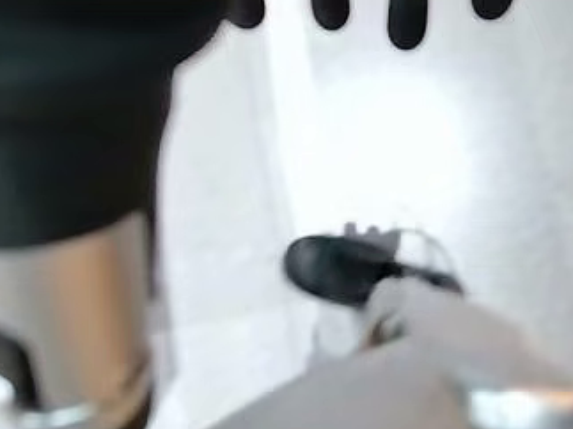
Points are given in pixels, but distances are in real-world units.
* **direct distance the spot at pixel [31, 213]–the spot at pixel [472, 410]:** 203 millimetres
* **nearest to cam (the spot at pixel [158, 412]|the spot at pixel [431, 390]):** The spot at pixel [431, 390]
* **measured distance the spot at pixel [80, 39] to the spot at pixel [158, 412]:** 659 millimetres
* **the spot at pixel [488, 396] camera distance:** 235 millimetres
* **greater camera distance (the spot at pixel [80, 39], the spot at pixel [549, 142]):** The spot at pixel [549, 142]
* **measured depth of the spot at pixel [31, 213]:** 89 millimetres
